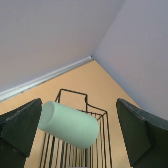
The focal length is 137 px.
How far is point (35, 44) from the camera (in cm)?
49.3
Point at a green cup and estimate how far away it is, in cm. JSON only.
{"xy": [68, 124], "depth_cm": 28.4}
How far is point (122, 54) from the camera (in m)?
0.80
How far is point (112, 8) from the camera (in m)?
0.65
